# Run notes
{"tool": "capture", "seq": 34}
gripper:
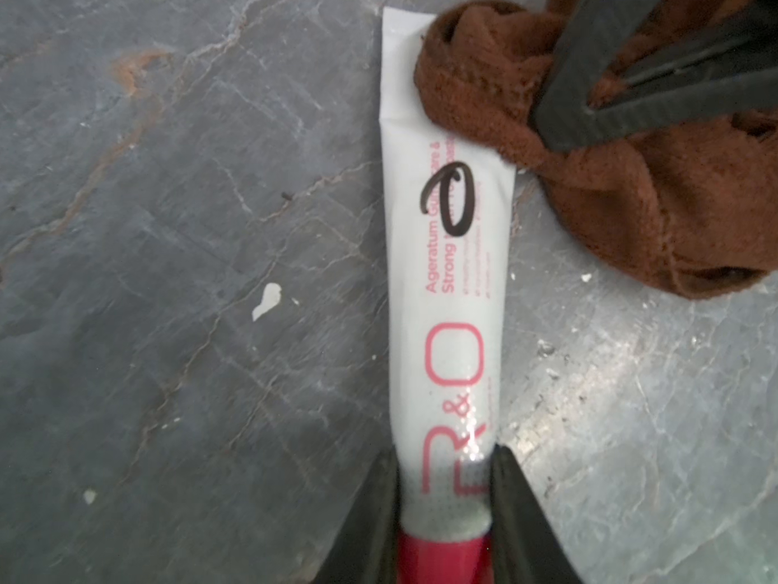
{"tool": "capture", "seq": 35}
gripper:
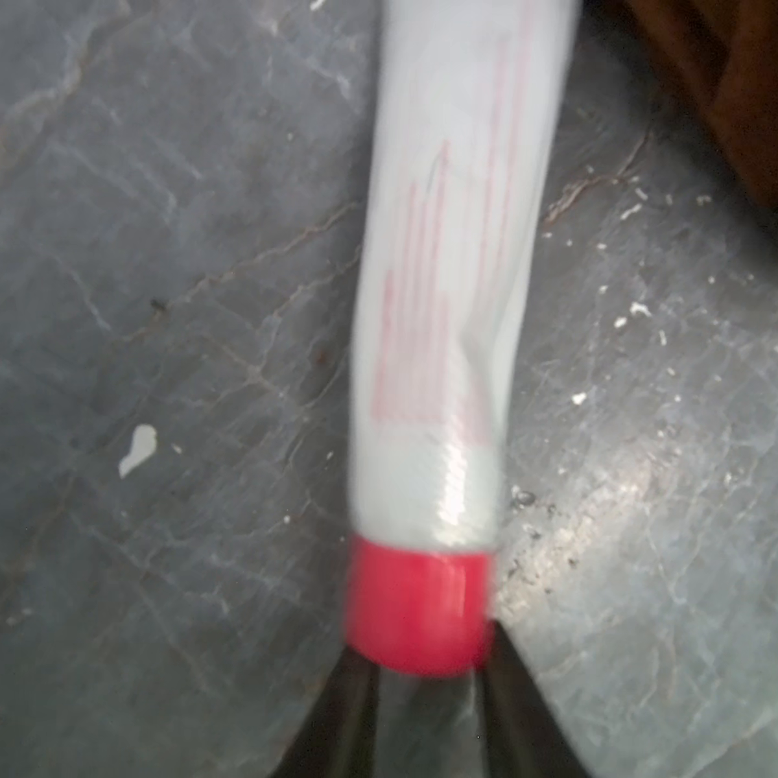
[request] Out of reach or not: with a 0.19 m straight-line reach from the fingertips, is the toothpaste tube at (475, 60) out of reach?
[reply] no
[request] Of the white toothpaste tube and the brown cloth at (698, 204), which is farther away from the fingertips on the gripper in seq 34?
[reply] brown cloth
